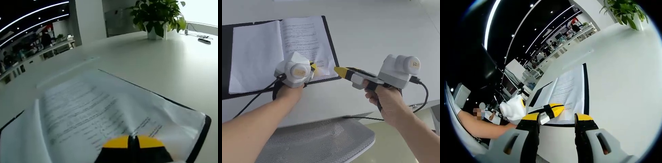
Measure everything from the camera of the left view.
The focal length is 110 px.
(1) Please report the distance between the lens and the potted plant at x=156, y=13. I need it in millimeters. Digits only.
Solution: 505
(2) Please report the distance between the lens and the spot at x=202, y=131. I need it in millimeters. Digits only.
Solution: 92
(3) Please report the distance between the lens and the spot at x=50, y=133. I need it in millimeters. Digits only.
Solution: 140
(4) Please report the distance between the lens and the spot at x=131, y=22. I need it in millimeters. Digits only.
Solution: 2661
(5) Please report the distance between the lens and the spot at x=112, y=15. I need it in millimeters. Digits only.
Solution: 2944
